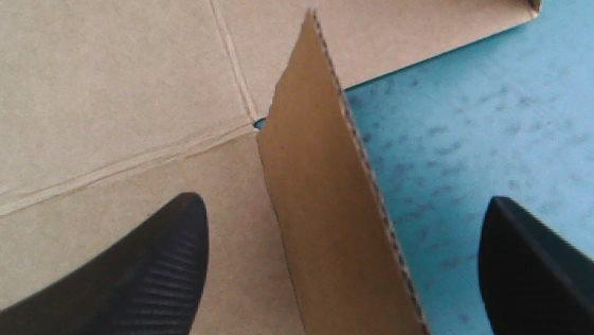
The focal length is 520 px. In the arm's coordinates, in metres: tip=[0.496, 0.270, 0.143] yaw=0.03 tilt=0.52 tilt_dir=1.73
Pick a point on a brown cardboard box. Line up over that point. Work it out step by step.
Brown cardboard box: pixel (142, 60)
Spot straight below the gripper: (352, 213)
Error right in the image: about -0.079 m
Error up in the image: about 0.053 m
Image right, in the arm's axes = (cos(yaw), sin(yaw)) = (cos(0.03), sin(0.03)) = (1.000, 0.030)
Image up, in the arm's axes = (-sin(yaw), cos(yaw)) = (-0.030, 1.000)
Move = error right * image right + error up * image up = -0.079 * (1.000, 0.030) + 0.053 * (-0.030, 1.000) = (-0.081, 0.051) m
Goal = tip + move = (0.496, 0.270) + (-0.081, 0.051) = (0.415, 0.321) m
Distance to move = sqrt((-0.081)^2 + 0.051^2) = 0.096 m
Lined up to begin with (within 0.02 m)? 0.096 >= 0.02, so no
